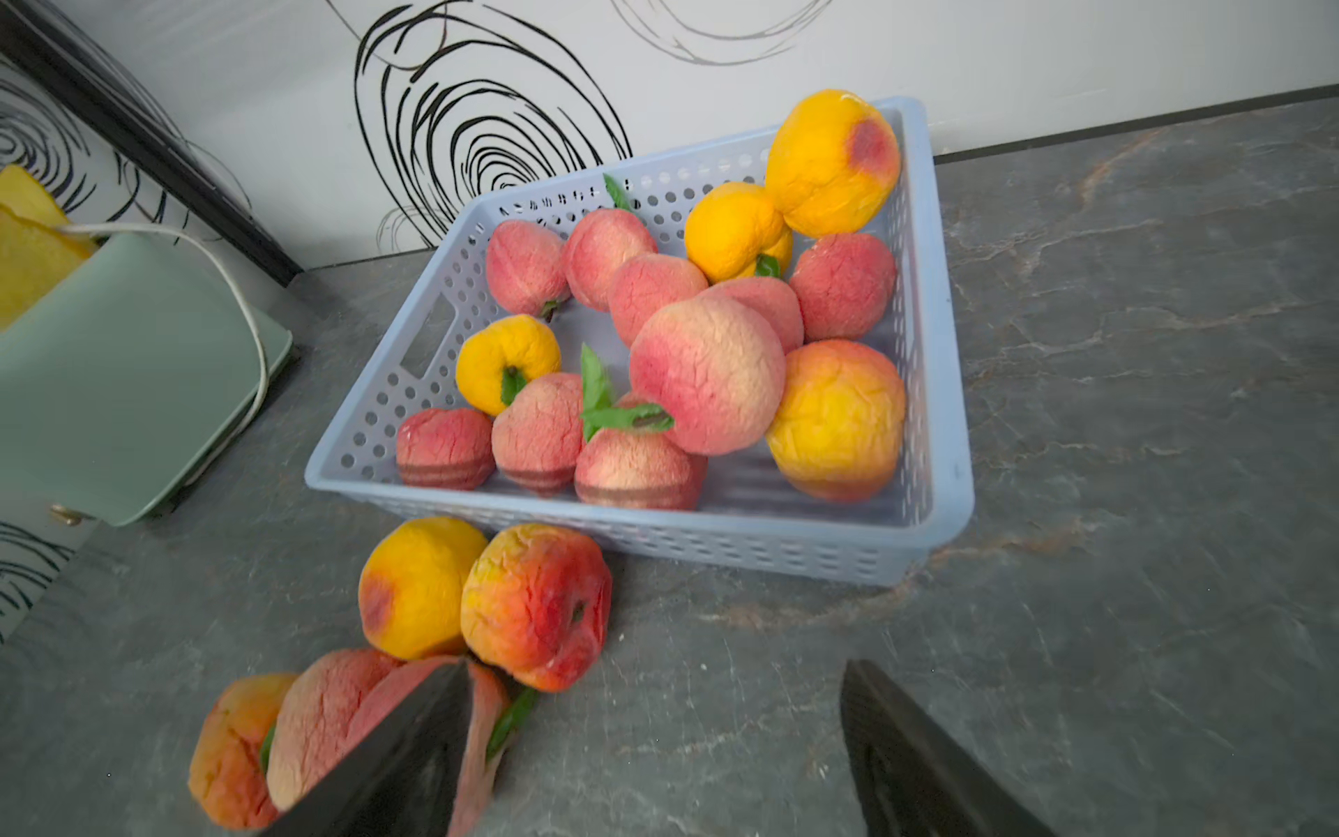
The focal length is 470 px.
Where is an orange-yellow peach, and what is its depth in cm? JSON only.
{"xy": [537, 588], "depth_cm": 20.6}
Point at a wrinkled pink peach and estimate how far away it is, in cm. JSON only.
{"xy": [611, 236], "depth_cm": 33.0}
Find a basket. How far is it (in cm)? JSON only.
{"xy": [755, 524], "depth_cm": 17.2}
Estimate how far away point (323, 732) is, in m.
0.22
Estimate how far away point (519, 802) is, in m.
0.23
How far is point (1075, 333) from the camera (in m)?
0.25
